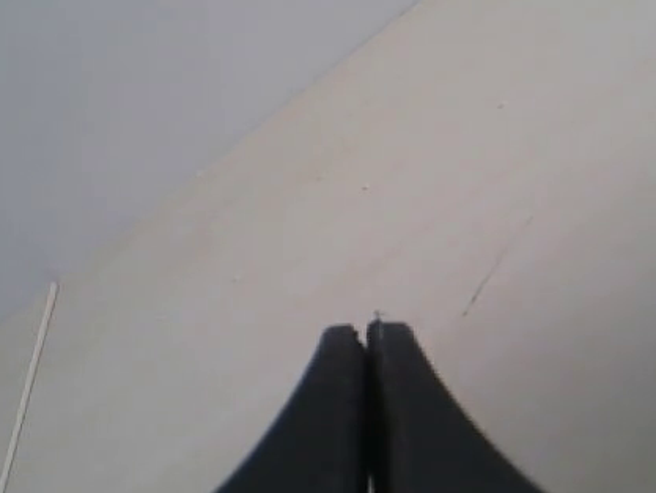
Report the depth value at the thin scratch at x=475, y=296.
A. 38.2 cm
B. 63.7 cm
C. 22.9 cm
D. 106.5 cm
A.
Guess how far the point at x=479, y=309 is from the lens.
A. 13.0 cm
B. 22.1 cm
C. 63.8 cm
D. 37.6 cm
D.
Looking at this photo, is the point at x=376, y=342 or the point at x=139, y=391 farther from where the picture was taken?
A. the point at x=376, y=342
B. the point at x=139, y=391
B.
